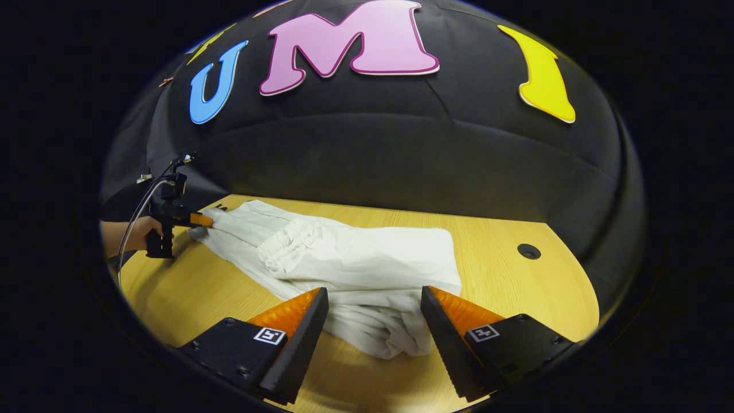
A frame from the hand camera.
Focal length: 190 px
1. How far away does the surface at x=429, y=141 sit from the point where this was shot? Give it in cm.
30.1
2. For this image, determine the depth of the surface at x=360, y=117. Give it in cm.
30.0
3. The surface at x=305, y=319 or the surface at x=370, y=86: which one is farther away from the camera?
surface at x=370, y=86
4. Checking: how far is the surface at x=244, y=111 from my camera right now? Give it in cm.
32.4
